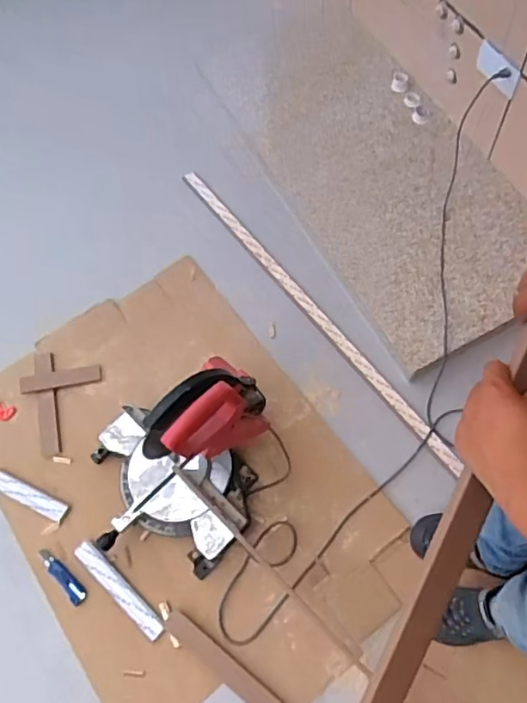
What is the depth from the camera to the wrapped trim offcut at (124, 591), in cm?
136.9
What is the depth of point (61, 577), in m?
1.38
